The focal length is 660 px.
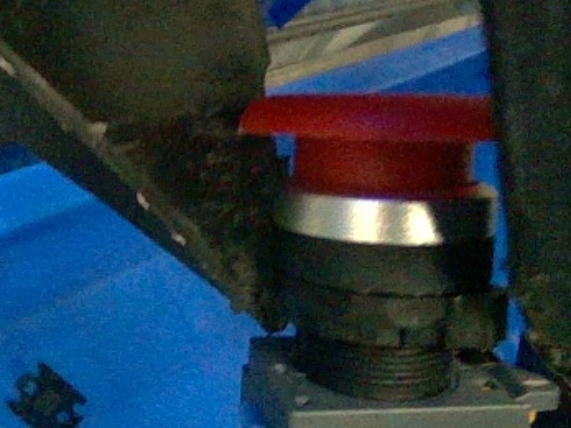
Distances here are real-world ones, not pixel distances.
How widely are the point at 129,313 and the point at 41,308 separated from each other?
53 mm

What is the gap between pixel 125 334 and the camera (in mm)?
370

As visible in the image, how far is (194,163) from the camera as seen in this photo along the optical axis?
0.258 ft

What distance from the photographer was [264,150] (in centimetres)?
8.4

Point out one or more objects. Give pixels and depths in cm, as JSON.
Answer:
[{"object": "red button", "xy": [372, 144], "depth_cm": 7.3}]

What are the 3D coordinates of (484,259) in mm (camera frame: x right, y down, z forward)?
(22, 5, 78)

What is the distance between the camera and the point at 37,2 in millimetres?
66

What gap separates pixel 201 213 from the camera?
0.261 feet

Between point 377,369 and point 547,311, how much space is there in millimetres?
20

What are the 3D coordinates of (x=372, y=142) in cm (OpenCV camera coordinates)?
(0.9, -0.8, 7.3)

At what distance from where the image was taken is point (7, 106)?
0.231 ft

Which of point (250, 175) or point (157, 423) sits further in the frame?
point (157, 423)

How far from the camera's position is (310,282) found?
0.077 m

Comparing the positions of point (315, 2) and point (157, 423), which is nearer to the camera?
point (157, 423)

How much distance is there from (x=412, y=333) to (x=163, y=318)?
331mm

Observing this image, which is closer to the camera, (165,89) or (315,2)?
(165,89)

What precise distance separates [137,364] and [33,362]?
0.060m

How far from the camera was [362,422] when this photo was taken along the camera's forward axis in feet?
0.246
